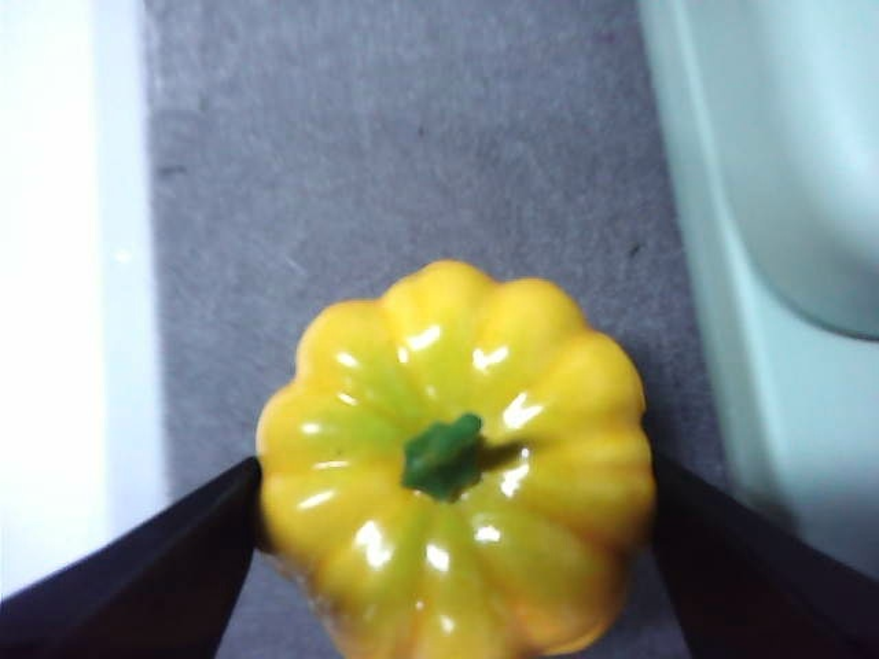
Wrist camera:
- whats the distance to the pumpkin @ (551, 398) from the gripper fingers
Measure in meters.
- 0.03 meters
